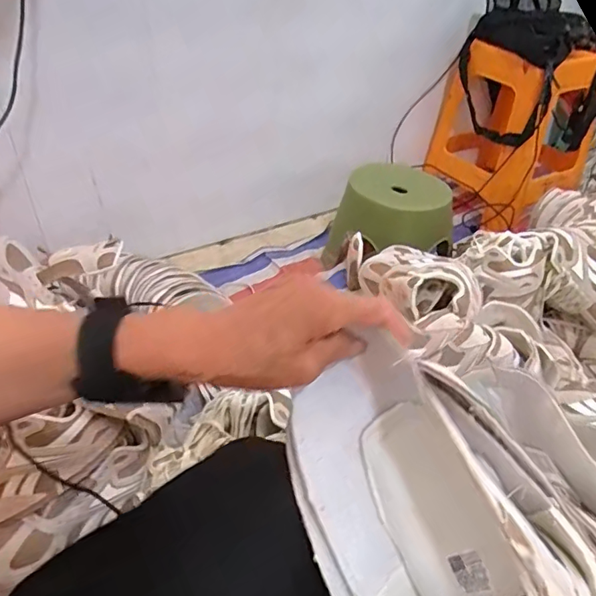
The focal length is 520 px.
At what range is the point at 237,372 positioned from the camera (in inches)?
11.93

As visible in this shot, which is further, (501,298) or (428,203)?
(428,203)

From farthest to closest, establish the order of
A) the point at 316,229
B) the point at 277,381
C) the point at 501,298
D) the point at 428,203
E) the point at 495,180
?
the point at 316,229 → the point at 495,180 → the point at 428,203 → the point at 501,298 → the point at 277,381

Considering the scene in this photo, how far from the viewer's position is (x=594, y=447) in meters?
0.494

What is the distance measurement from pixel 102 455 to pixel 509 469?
0.488m

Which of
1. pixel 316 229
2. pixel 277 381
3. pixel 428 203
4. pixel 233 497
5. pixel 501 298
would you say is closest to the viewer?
pixel 277 381

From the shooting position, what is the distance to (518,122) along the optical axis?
1.384 meters

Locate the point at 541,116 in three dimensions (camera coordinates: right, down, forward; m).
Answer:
(0.633, -0.473, 1.321)

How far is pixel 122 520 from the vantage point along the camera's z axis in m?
0.362

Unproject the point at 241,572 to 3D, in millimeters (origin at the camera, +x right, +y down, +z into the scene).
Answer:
(-42, 204, 384)

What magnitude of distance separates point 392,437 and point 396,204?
1028 millimetres

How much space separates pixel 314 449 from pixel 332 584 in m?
0.085

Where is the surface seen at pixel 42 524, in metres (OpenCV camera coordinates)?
(-0.303, 0.268, 0.620)

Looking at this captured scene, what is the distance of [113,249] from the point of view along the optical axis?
0.757m

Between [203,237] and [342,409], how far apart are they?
1.814m

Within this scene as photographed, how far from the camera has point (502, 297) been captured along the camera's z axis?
930 mm

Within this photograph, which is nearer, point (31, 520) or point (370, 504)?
point (370, 504)

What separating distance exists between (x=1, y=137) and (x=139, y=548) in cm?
126.8

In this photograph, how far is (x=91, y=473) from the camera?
62.3cm

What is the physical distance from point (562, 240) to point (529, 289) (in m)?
0.132

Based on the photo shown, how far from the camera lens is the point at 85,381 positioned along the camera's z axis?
306 mm

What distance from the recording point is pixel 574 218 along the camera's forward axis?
3.557 ft
